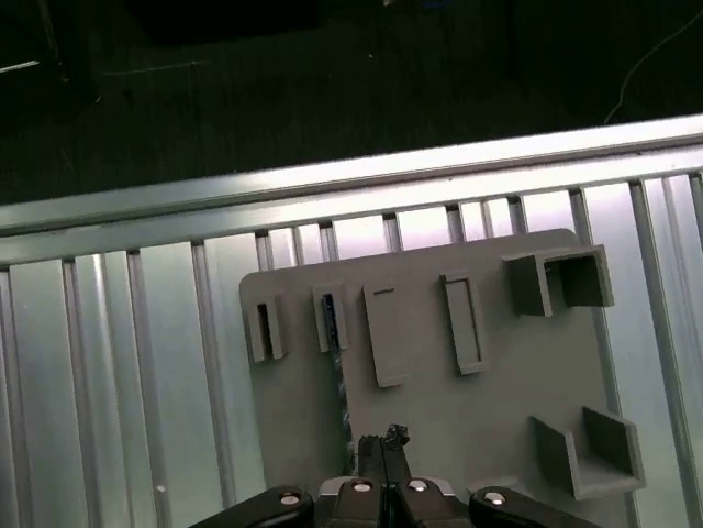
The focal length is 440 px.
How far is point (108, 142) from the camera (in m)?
1.08
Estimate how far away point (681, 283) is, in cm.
27.3
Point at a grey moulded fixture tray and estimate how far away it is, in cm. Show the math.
Position in the image: (467, 343)
Endpoints: (258, 424), (601, 375)
Apparent span = sqrt((601 - 258)**2 + (424 - 375)**2) = 346 px
Real span ~ 20.7 cm
Depth = focal length * real span / apparent span = 440 * 20.7 / 346 = 26.3 cm
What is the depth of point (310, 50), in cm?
110.2
